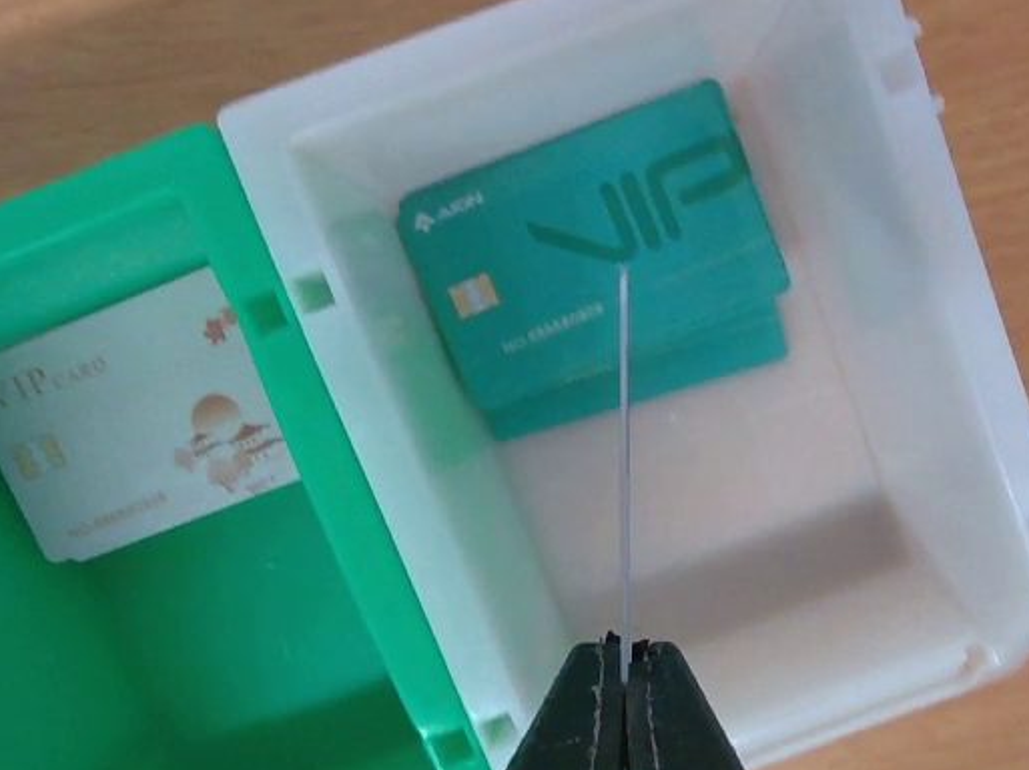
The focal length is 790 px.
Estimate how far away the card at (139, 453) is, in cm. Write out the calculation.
Physical size ≈ 5.6 cm
Opposite edges: (86, 317), (169, 528)
Size in the image = √((169 − 86)² + (528 − 317)²) = 227 px
Distance = focal length × physical size ÷ size in the image = 790 × 5.6 ÷ 227 = 19.5 cm
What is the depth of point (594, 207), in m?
0.196
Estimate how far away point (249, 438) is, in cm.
19.9
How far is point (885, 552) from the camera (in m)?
0.226
